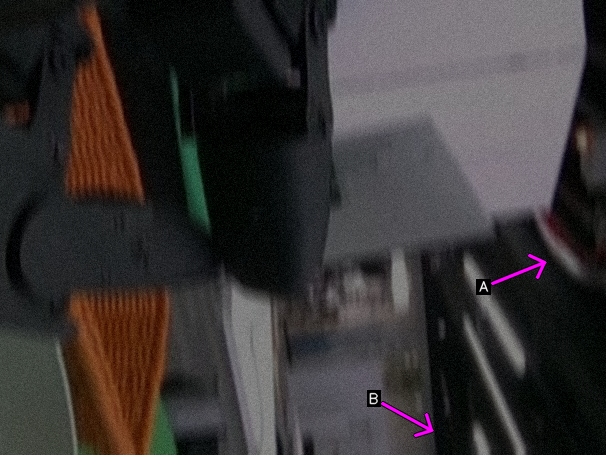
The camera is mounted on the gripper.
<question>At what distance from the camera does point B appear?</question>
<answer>It's roughly 5.94 meters from the lens.</answer>
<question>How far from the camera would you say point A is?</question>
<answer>Around 5.86 meters.</answer>
